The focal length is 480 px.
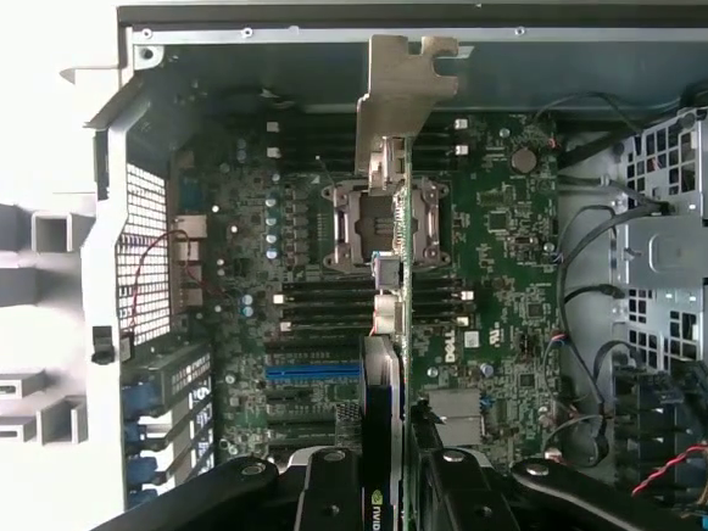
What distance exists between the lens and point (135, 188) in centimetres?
30.1

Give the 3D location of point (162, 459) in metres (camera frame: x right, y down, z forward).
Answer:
(-0.115, 0.117, 0.286)

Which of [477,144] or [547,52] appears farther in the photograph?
[477,144]

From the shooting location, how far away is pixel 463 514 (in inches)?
3.13

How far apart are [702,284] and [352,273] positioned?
0.248m

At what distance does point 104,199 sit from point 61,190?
192 millimetres

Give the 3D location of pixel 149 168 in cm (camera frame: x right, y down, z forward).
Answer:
(-13.7, -6.5, 32.4)

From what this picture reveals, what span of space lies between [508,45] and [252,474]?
0.259 meters

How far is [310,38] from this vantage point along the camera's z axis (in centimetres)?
24.3

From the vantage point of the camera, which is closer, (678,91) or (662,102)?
(678,91)

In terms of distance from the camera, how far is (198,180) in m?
0.387

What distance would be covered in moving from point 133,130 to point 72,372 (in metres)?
0.247

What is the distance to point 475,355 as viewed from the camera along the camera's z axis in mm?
392

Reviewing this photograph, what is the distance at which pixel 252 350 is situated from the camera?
39.1cm

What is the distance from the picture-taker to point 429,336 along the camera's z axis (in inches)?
15.42

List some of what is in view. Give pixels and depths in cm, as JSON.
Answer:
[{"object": "CPU socket", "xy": [340, 227], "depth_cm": 38.5}]

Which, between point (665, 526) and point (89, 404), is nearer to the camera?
point (665, 526)

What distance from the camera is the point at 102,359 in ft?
0.786
